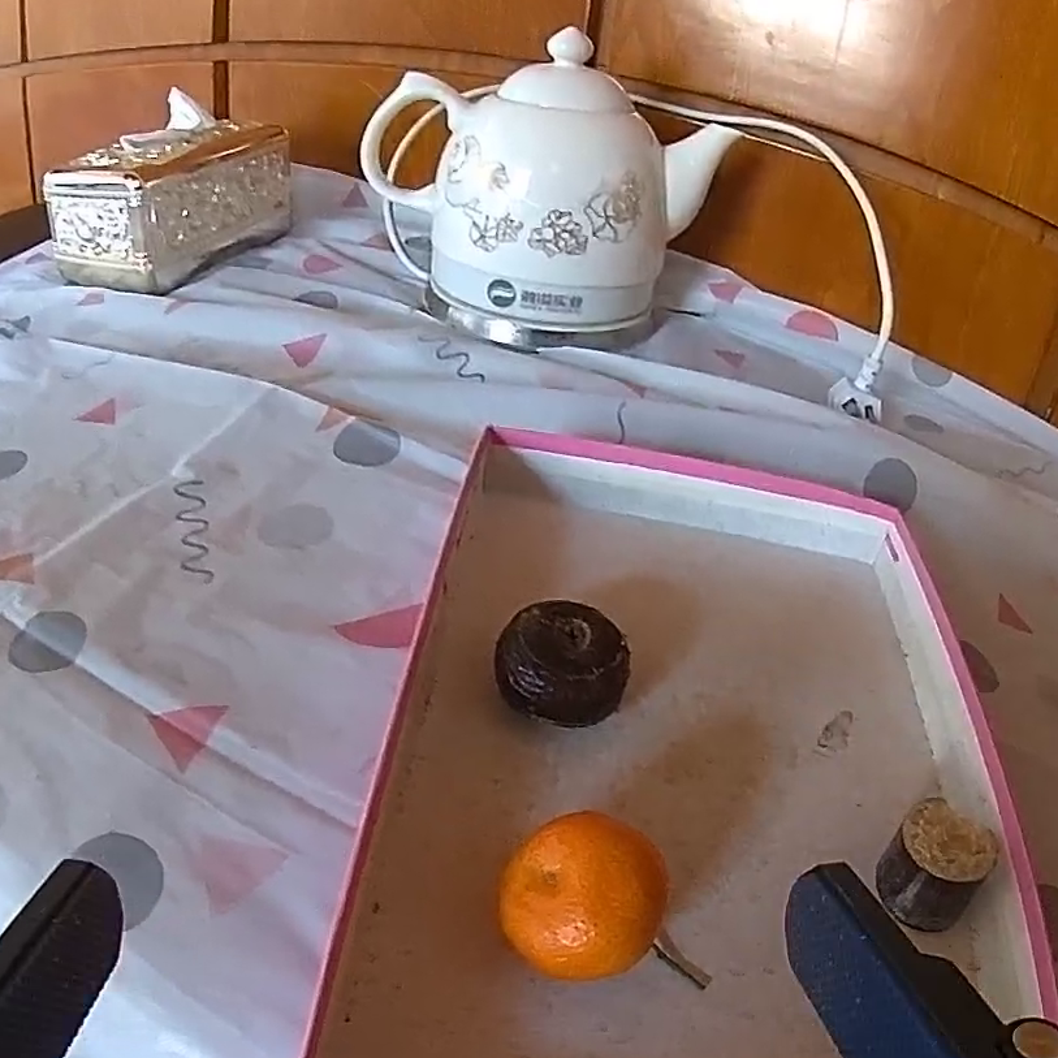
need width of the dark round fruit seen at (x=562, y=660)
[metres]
~0.041 m
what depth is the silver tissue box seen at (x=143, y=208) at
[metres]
~0.462 m
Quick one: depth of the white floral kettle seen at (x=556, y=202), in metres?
~0.402 m
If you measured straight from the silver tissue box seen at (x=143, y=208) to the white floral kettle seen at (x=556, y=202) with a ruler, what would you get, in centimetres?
~27.9 cm
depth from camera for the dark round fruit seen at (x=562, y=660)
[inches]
~9.4 in
